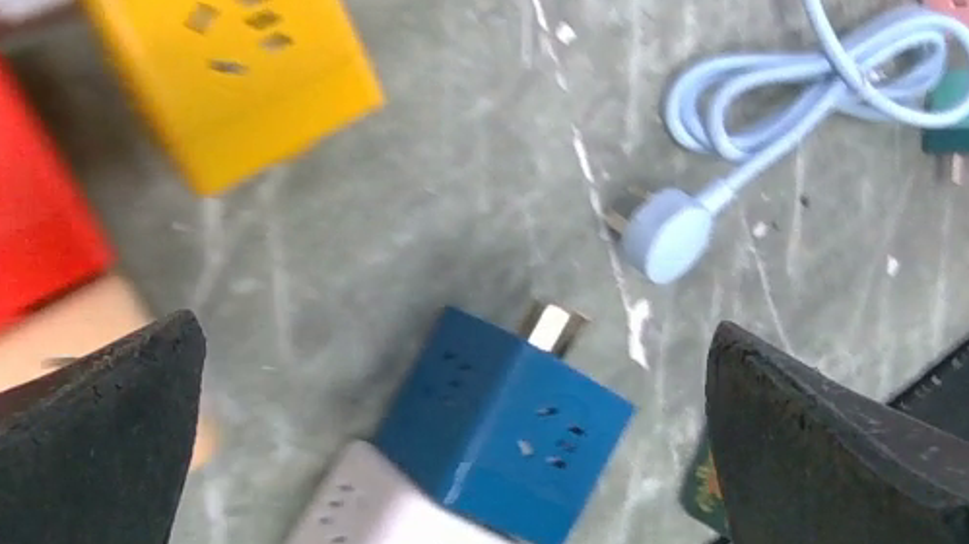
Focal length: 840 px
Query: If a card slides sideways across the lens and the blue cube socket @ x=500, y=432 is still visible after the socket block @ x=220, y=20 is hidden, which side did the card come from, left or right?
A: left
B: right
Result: A
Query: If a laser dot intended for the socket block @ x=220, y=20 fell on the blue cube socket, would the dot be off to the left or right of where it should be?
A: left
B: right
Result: B
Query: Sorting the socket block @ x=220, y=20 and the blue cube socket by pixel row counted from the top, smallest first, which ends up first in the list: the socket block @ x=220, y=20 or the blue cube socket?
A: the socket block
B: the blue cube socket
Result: A
